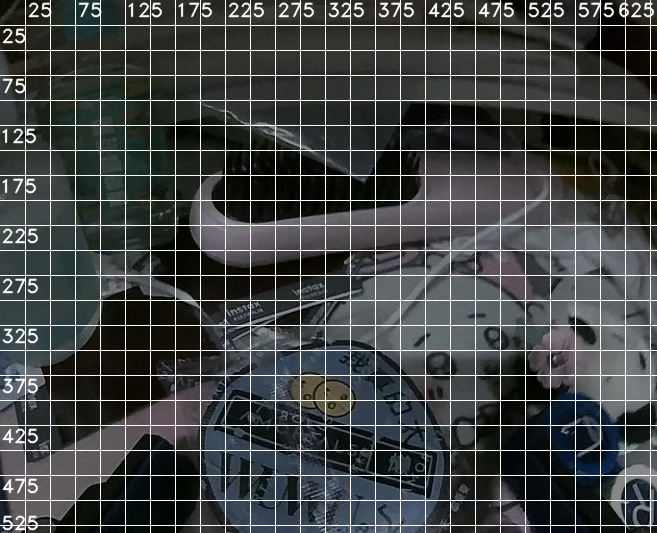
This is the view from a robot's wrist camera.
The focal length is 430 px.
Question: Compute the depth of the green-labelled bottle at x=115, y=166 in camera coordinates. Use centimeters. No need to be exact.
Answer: 16 cm.

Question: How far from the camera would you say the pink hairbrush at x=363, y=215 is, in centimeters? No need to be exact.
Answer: 17 cm or so.

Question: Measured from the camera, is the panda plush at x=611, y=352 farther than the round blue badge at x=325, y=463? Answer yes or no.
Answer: yes

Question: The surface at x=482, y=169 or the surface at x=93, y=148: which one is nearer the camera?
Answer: Closer: the surface at x=93, y=148

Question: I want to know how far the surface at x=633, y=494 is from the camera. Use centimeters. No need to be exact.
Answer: Its depth is about 9 cm.

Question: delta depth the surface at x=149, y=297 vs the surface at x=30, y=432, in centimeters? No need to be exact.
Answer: 5 cm.

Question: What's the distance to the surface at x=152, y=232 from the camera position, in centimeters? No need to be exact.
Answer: About 18 cm from the camera.

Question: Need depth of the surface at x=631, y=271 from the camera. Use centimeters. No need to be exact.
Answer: Looks like 20 cm.

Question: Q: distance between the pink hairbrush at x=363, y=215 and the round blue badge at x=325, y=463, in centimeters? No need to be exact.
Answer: About 10 cm, straight-line.

